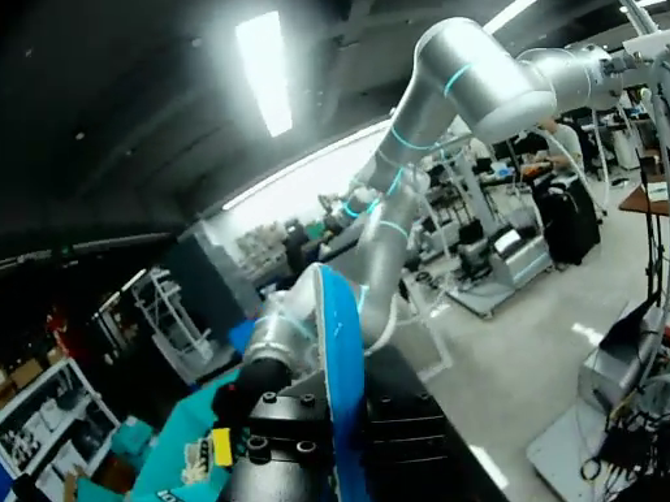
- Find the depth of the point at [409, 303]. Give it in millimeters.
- About 1444 mm from the camera.
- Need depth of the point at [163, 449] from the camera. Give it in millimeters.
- 460 mm or so.
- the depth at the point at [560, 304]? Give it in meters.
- Maybe 1.279 m.
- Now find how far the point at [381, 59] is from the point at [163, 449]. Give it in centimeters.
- Roughly 459.6 cm.
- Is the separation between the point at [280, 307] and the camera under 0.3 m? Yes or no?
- no
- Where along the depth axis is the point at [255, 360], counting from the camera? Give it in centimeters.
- Somewhere near 36.2 cm.
